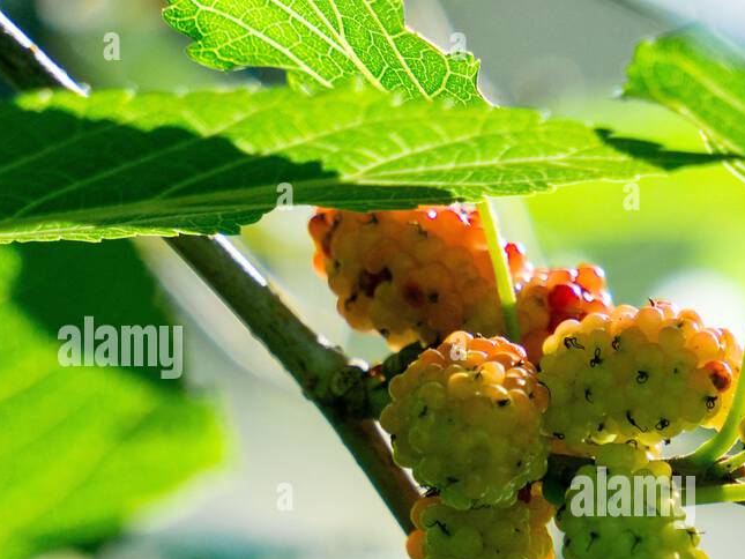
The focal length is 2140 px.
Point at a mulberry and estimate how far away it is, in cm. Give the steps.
Position in the image: (411, 270)
Edges: (315, 250), (527, 278)
Span in the image = sqrt((527 - 315)**2 + (278 - 250)**2) = 214 px
Actual span ~ 1.9 cm
Depth = focal length * actual span / span in the image = 2140 * 1.9 / 214 = 19.0 cm
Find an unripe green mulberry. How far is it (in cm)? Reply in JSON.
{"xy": [633, 545], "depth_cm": 17.3}
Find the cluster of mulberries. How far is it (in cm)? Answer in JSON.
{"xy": [572, 410], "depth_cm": 18.0}
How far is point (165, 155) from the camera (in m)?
0.165
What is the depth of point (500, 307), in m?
0.197
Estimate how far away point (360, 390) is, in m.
0.194
